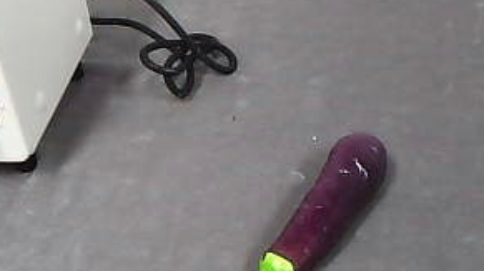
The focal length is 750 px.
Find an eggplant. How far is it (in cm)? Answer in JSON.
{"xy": [350, 180], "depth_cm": 52.1}
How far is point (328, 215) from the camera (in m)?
0.504
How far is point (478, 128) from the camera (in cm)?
61.3
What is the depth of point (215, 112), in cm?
66.8
